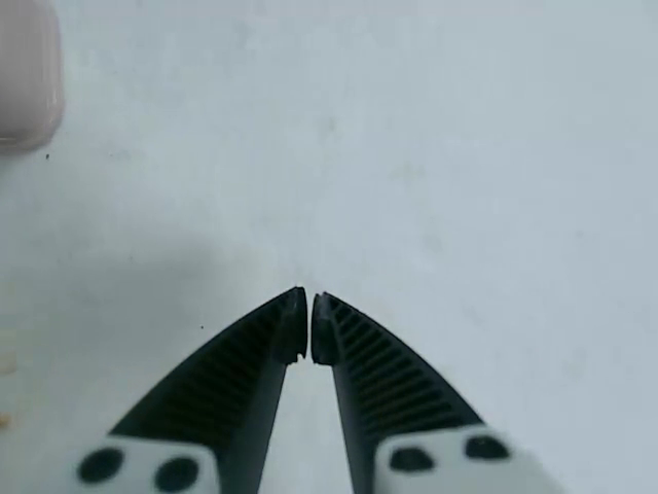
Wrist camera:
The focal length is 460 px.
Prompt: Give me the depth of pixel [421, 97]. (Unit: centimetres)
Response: 21.8

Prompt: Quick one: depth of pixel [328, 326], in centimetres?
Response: 12.4

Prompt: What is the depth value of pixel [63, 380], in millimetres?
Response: 196

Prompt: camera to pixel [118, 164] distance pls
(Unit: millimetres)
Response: 208

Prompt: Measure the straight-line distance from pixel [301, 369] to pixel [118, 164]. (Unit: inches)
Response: 4.8

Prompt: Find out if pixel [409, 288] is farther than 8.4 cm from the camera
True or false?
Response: True.

